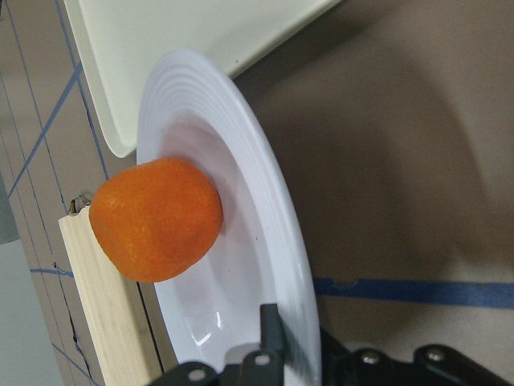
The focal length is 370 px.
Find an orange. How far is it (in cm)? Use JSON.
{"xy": [156, 215], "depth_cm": 19.7}
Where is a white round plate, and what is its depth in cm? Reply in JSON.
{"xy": [197, 118], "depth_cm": 18.2}
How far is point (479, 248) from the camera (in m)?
0.13
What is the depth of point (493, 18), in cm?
11.4
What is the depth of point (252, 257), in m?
0.21
